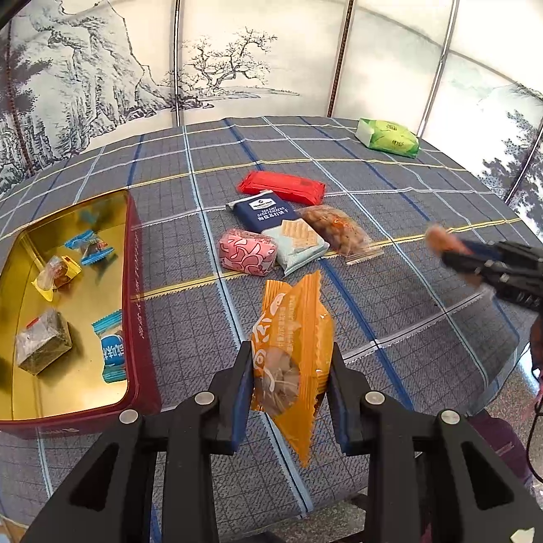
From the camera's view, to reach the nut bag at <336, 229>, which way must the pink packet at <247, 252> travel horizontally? right
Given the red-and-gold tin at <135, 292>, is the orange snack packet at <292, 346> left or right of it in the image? right
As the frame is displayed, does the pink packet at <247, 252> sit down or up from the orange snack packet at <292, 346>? up
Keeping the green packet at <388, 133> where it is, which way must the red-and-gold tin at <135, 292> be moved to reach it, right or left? right
